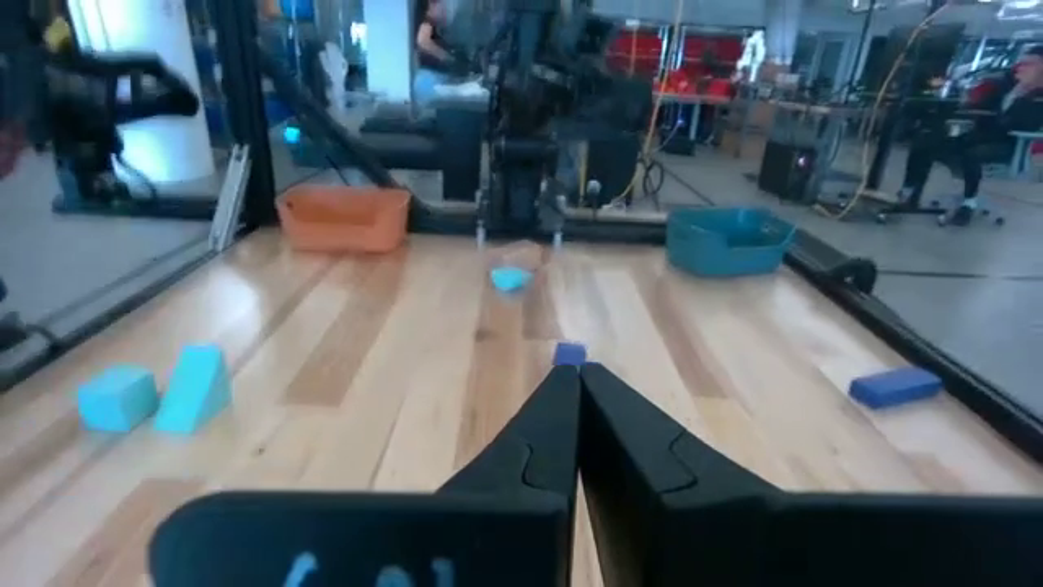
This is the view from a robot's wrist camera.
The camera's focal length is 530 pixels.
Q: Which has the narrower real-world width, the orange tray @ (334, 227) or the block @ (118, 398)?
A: the block
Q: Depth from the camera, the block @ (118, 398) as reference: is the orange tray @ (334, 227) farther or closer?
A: farther
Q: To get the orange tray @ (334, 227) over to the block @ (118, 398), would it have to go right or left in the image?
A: left
